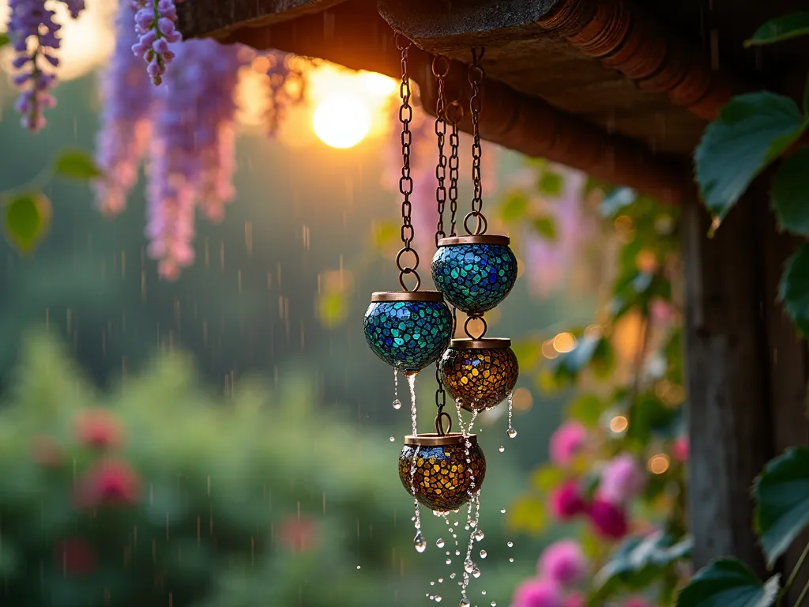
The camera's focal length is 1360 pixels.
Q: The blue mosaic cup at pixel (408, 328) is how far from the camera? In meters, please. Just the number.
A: 1.19
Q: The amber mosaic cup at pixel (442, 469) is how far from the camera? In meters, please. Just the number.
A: 1.22
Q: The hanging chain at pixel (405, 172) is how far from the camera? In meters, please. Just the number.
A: 1.28
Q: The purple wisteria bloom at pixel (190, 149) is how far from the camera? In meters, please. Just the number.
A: 1.94
